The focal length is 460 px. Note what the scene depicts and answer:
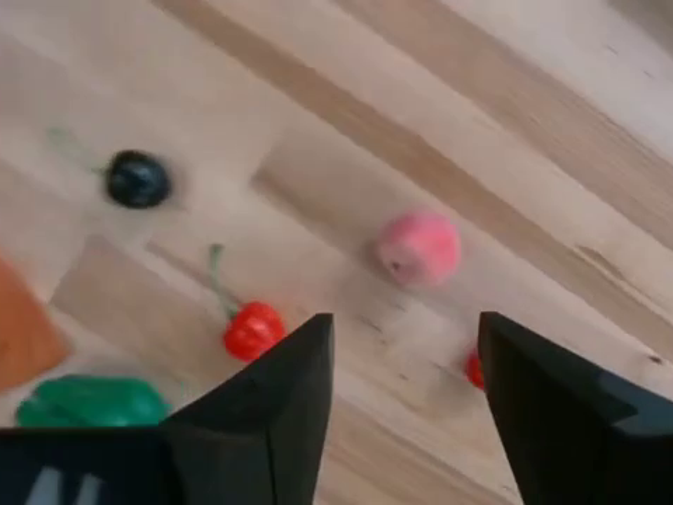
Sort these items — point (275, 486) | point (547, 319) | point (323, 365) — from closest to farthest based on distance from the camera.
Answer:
point (275, 486) < point (323, 365) < point (547, 319)

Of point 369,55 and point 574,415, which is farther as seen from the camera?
point 369,55

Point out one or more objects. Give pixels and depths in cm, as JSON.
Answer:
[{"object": "pink produce", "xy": [418, 246], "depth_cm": 19.9}]

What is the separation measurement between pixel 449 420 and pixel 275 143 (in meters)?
0.153

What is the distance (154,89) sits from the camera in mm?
200

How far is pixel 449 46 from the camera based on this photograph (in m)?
0.201

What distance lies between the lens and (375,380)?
214mm

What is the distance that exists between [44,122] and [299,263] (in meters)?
0.123

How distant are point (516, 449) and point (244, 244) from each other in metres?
0.150

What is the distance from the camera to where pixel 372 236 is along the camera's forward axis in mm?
208

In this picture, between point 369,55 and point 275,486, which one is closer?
point 275,486

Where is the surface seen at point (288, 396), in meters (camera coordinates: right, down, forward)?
(-0.007, 0.021, 0.067)

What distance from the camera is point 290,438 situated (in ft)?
0.224

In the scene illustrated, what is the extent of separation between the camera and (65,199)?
203mm

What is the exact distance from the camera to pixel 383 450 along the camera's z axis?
21.7 cm

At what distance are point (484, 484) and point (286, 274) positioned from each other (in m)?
0.143

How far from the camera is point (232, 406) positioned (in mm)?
64

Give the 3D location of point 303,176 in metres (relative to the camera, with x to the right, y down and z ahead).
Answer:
(-0.014, -0.034, 0.204)
